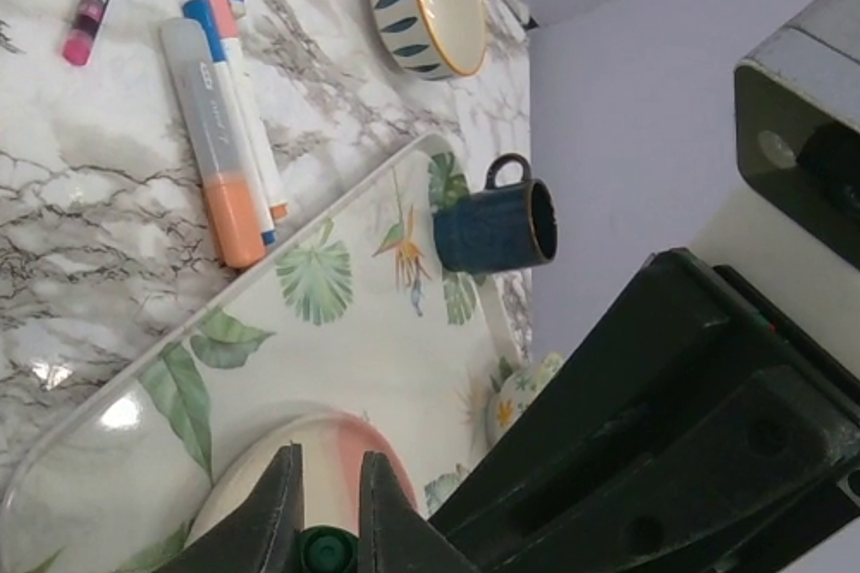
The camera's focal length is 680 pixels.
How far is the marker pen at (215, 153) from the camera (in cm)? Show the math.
Physical size ≈ 12.0 cm
Endpoints: (179, 19), (247, 268)
Apparent size = √((247 - 179)² + (268 - 19)²) = 258 px
Depth = focal length × physical size / apparent size = 680 × 12.0 / 258 = 31.6 cm
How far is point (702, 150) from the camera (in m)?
0.68
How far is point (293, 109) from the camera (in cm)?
39.8
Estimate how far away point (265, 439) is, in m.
0.34
